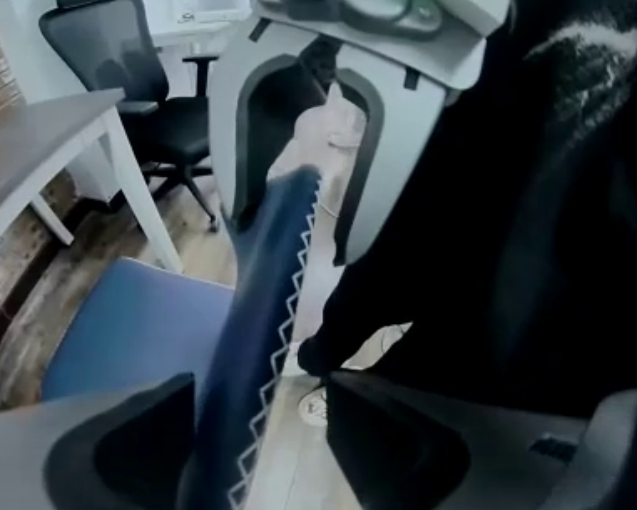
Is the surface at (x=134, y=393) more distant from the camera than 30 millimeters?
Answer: Yes.
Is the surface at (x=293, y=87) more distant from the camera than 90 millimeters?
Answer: Yes.
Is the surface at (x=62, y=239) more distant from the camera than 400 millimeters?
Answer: Yes.
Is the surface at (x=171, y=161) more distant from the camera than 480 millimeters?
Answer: Yes.
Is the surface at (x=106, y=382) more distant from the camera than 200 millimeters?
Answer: Yes.
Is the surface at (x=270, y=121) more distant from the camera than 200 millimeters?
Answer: No.
